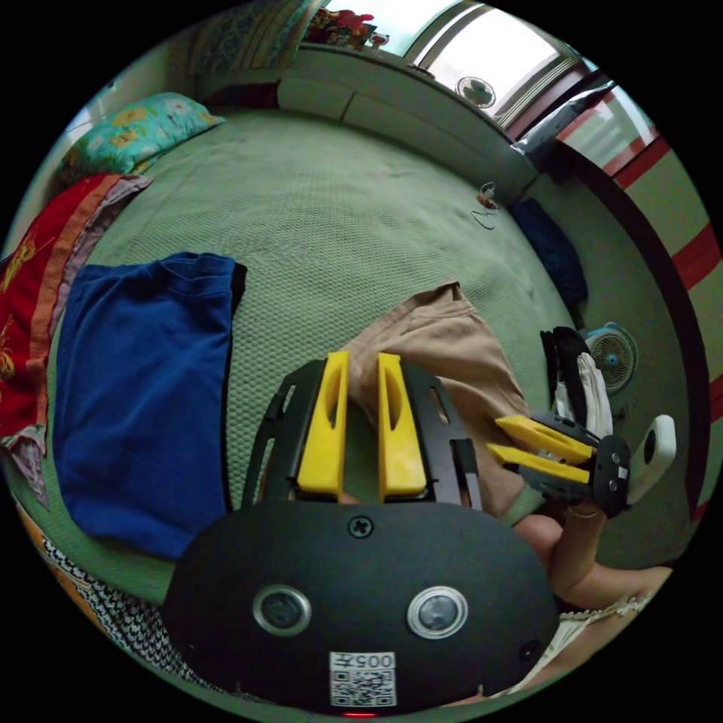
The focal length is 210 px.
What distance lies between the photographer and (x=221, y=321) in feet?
0.656

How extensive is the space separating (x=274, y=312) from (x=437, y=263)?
1.243 feet

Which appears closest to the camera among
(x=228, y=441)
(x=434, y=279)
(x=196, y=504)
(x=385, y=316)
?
(x=196, y=504)

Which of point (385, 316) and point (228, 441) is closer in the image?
point (228, 441)

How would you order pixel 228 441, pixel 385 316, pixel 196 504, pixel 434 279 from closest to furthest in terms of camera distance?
pixel 196 504
pixel 228 441
pixel 385 316
pixel 434 279

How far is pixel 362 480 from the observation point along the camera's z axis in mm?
251

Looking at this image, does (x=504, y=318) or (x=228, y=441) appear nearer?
(x=228, y=441)

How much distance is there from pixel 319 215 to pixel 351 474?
1.483ft

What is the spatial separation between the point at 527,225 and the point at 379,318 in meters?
1.645

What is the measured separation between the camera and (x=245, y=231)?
0.919 ft

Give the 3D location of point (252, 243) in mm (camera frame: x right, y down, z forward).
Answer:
(-180, -198, 278)

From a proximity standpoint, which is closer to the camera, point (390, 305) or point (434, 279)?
point (390, 305)

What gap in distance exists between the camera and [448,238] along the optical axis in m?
0.520

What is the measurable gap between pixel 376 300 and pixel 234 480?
1.063 feet

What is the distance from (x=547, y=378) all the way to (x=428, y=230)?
1.856 ft

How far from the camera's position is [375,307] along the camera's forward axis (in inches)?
12.92

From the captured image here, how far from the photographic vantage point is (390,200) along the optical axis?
477 millimetres

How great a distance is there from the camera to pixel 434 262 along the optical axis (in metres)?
0.439

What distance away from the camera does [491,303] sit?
49.1 centimetres

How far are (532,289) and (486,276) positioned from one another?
39.6 centimetres

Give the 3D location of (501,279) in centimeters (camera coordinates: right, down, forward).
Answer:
(45.0, -28.7, 57.4)

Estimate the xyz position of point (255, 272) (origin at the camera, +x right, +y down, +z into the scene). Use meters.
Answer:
(-0.158, -0.138, 0.265)

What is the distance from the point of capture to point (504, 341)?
45.9 centimetres
